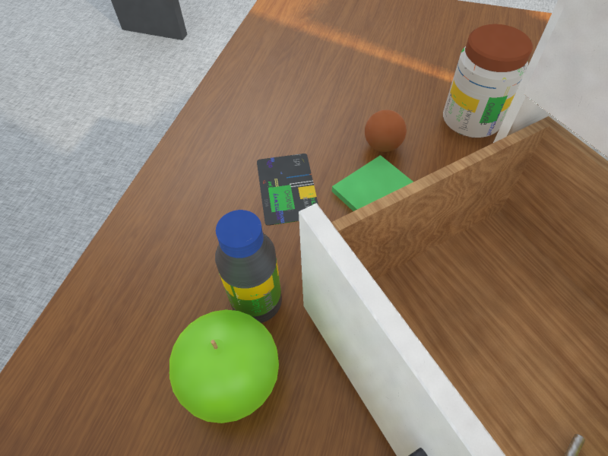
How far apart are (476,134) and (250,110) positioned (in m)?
0.252

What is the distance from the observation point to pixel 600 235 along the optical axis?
0.327 metres

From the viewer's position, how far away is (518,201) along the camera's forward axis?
0.386m

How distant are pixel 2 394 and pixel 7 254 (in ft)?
3.924

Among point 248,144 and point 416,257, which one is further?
point 248,144

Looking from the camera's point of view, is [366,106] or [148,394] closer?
[148,394]

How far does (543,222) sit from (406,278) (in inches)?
4.84

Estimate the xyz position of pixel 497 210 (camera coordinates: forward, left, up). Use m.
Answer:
(0.407, -0.177, 0.016)

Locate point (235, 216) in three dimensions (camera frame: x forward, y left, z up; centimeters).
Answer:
(29.6, 4.6, 0.7)

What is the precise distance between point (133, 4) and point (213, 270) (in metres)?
1.879

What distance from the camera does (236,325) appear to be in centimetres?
29.7

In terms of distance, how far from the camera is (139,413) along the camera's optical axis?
0.329 meters

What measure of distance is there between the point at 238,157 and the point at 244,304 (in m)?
0.192

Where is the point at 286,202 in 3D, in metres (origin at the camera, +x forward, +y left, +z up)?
(0.437, 0.018, 0.025)

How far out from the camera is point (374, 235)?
310 millimetres

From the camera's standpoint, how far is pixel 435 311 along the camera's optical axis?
1.175 ft

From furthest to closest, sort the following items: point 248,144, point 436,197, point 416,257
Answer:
point 248,144, point 416,257, point 436,197

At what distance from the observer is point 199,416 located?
29.2 cm

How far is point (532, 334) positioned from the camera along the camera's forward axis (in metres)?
0.346

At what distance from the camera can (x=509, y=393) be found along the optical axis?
32.1 cm

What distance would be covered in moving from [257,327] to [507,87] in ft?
1.066

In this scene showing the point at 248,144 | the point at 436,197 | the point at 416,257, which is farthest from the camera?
the point at 248,144
